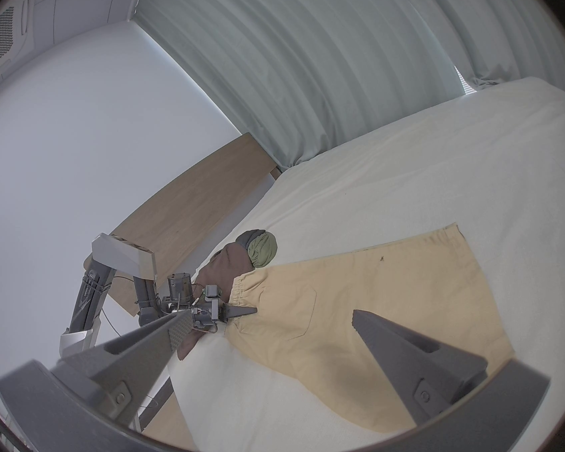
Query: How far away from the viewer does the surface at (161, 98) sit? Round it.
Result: ~38 inches.
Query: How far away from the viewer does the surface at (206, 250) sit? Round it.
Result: ~40 inches.
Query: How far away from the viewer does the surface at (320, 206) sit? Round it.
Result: ~23 inches.
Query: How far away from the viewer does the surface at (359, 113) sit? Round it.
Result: ~36 inches.
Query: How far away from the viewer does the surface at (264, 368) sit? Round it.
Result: ~10 inches.
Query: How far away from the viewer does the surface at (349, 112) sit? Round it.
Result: ~37 inches.
